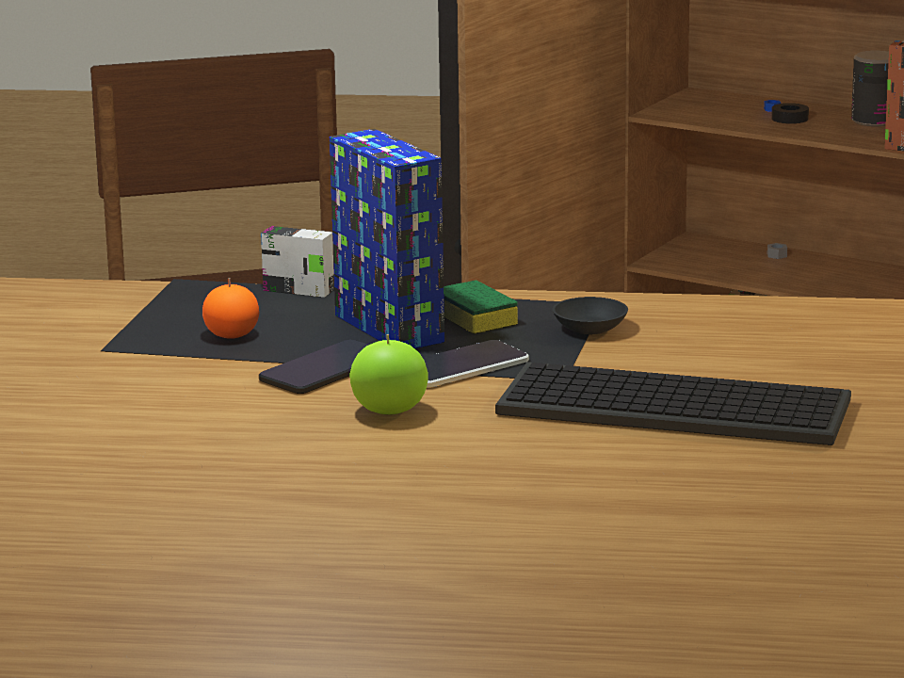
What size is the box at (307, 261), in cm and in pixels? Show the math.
Actual size: about 8.8 cm
Edge pixels: (262, 261), (332, 261)
Size in pixels = 332 - 262 = 70 px
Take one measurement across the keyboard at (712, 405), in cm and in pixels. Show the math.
Actual size: about 36.0 cm
Edge pixels: (507, 387), (843, 417)
Size in pixels = sqrt((843 - 507)^2 + (417 - 387)^2) = 337 px
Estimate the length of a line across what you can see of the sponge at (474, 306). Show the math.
Actual size: about 8.1 cm
Edge pixels: (444, 313), (512, 299)
Size in pixels = sqrt((512 - 444)^2 + (313 - 299)^2) = 69 px
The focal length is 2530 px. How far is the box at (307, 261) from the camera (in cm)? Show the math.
Distance = focal length * actual size / size in pixels = 2530 * 8.8 / 70 = 318.1 cm
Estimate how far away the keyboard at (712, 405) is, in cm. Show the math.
Distance = focal length * actual size / size in pixels = 2530 * 36.0 / 337 = 270.3 cm
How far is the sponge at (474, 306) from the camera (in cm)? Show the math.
Distance = focal length * actual size / size in pixels = 2530 * 8.1 / 69 = 297.0 cm
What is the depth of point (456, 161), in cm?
504.9
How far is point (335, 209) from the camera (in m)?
2.928
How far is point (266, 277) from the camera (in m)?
3.065
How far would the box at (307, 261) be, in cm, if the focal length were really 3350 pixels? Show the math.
Distance = focal length * actual size / size in pixels = 3350 * 8.8 / 70 = 421.1 cm
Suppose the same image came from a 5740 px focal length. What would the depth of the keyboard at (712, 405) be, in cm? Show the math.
Distance = focal length * actual size / size in pixels = 5740 * 36.0 / 337 = 613.2 cm
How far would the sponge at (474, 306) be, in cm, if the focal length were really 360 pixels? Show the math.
Distance = focal length * actual size / size in pixels = 360 * 8.1 / 69 = 42.3 cm
